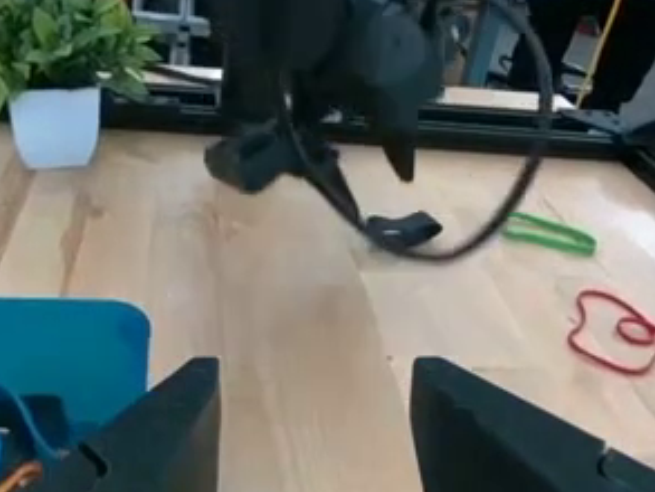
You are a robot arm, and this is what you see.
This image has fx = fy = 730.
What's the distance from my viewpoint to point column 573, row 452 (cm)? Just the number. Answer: 7.6
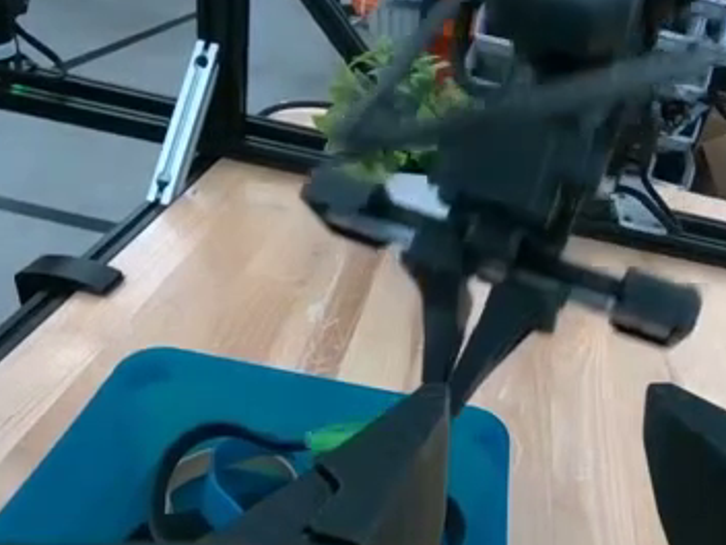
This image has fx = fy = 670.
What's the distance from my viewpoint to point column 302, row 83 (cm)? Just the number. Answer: 299.5
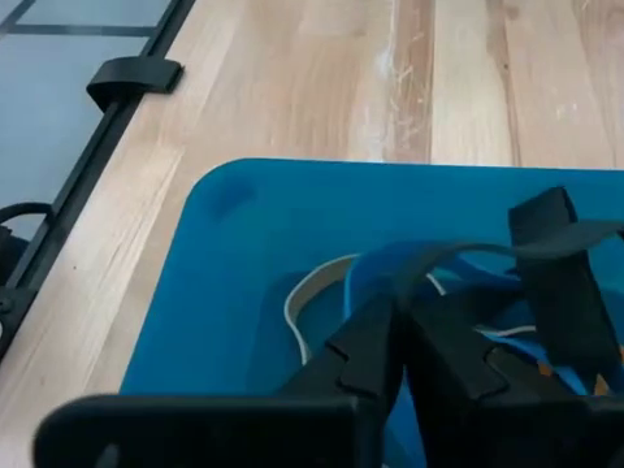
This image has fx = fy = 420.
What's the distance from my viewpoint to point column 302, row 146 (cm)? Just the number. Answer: 23.8
